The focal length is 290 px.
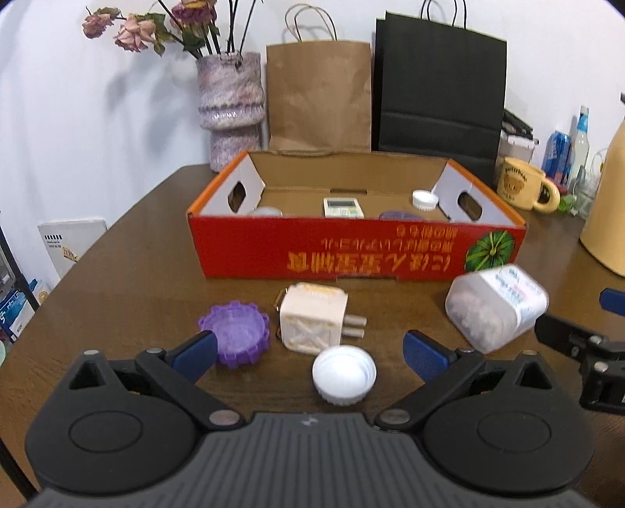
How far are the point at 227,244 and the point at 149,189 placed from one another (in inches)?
23.53

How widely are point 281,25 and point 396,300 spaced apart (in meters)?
0.579

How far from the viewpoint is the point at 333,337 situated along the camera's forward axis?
0.618ft

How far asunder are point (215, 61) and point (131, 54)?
0.321m

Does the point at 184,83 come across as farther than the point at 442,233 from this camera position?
Yes

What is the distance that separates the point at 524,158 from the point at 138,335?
728mm

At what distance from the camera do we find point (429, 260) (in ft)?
0.849

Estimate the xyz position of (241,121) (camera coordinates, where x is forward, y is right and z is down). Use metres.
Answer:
(0.479, -0.125, -0.252)

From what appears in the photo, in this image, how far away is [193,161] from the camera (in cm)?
64.7

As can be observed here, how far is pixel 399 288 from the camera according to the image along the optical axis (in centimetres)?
26.8

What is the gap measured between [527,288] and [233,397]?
250mm

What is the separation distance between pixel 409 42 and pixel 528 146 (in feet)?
1.070

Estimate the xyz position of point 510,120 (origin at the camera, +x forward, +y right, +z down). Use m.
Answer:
(0.442, 0.411, -0.287)

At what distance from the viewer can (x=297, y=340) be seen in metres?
0.199

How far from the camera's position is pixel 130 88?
1.736 feet

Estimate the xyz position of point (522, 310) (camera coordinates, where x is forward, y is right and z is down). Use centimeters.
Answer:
(18.0, 16.5, 3.9)

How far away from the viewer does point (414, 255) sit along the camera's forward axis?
0.256m

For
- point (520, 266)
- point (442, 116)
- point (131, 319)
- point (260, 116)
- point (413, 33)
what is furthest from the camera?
point (260, 116)

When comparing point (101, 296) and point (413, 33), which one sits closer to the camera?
point (101, 296)

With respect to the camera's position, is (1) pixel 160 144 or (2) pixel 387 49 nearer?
(2) pixel 387 49

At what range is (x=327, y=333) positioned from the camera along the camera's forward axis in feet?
0.617

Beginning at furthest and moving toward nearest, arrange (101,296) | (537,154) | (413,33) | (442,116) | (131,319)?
(537,154), (442,116), (413,33), (101,296), (131,319)

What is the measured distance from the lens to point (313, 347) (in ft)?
0.651
